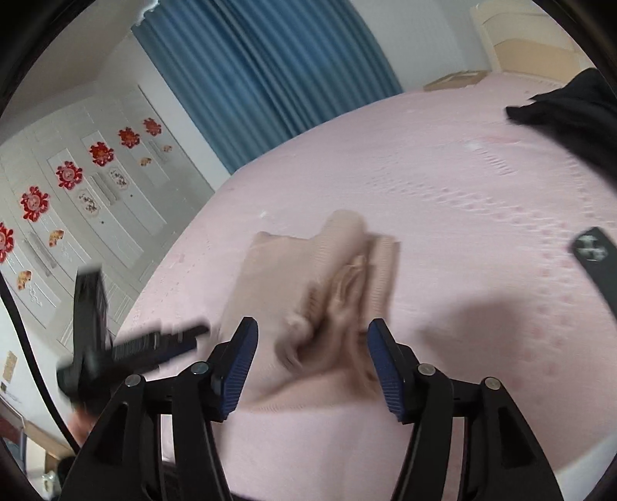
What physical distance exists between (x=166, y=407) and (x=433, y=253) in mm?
270

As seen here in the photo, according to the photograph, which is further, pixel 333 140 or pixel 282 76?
pixel 282 76

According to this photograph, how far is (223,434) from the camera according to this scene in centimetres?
19.3

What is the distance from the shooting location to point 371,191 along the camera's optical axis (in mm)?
415

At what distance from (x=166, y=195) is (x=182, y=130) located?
805 millimetres

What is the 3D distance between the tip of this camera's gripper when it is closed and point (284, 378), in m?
0.102

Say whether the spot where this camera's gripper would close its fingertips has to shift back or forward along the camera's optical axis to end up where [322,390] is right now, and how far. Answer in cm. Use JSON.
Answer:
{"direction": "forward", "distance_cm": 6.0}

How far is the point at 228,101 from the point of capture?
1.752 metres

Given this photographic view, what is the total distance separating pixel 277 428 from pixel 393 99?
1.514 metres

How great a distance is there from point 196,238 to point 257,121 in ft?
5.316

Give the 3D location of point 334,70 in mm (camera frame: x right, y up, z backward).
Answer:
(187, 1616, -1520)

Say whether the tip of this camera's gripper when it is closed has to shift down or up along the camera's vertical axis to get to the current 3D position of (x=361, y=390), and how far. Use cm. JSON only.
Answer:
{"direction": "down", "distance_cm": 6.9}

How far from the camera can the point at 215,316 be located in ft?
1.221

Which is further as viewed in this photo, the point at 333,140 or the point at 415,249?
the point at 333,140

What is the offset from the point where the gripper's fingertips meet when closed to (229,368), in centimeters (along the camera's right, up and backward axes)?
(-3.2, -0.3, 5.1)

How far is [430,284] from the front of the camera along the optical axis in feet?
0.718

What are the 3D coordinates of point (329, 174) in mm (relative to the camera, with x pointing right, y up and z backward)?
(43, 228, -583)

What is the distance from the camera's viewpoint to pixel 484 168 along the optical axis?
297 millimetres

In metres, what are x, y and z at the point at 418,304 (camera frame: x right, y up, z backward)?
(0.102, -0.040, -0.210)

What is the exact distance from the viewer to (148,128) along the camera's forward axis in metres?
1.702

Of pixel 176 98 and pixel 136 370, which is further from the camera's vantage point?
pixel 176 98

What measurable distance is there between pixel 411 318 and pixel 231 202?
0.877m

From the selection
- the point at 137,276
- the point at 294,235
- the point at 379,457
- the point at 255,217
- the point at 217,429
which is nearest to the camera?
the point at 379,457

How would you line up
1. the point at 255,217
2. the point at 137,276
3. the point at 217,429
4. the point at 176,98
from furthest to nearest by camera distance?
the point at 176,98 > the point at 137,276 > the point at 255,217 > the point at 217,429

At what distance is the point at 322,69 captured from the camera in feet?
4.975

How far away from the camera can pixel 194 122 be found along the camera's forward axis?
1.869 metres

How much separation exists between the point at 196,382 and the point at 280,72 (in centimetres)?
223.1
